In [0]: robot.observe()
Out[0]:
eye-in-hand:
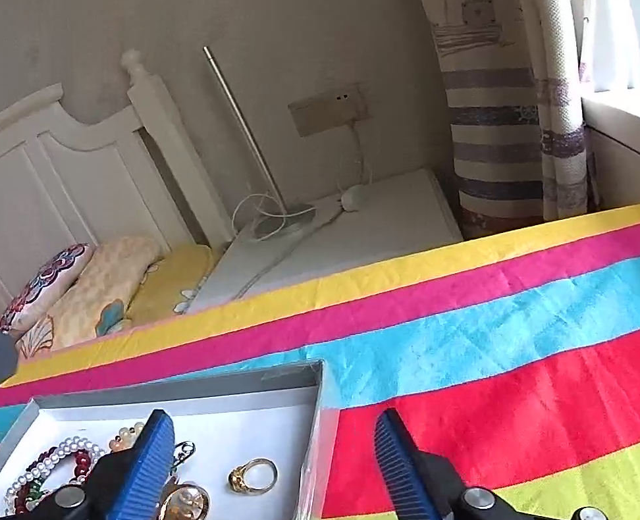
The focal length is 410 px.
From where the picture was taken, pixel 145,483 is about 8 cm away.
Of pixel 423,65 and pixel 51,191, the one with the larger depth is pixel 51,191.
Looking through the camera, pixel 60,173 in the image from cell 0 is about 103 cm away.
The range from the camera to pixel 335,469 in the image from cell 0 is 18 cm.
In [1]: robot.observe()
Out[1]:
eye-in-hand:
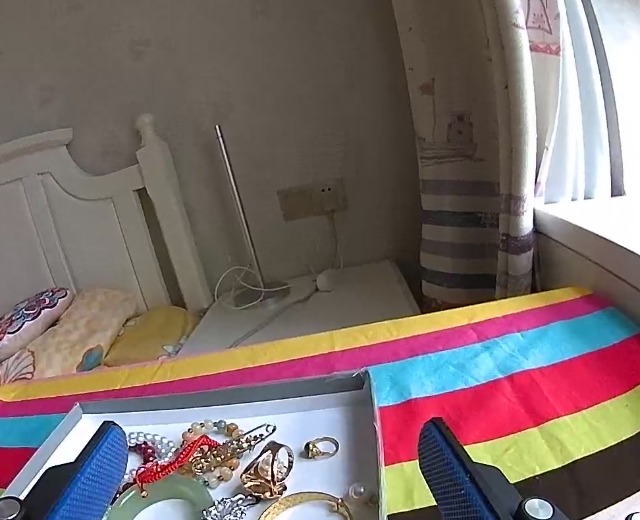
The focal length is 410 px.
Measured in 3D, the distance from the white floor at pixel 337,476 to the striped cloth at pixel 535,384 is 18 cm.
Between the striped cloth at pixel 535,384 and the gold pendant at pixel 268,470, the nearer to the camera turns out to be the gold pendant.
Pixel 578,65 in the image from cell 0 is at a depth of 34 cm.
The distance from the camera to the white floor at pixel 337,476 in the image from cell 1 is 24 cm.
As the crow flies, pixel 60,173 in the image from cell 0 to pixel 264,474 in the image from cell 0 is 119 cm.
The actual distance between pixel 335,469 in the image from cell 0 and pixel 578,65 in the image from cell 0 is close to 45 cm.
